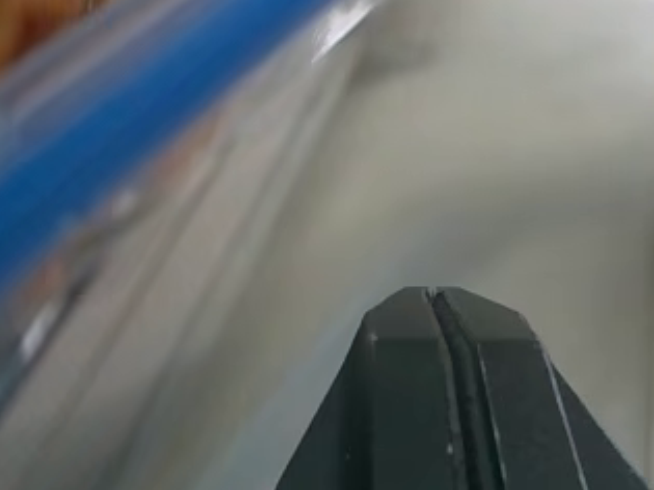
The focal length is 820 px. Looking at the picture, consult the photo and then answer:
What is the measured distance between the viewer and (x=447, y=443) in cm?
6.4

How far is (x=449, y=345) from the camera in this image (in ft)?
0.249

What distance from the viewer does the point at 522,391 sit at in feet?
0.227

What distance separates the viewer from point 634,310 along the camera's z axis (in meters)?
0.203

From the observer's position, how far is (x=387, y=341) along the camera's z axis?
0.075 metres

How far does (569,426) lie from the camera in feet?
0.218
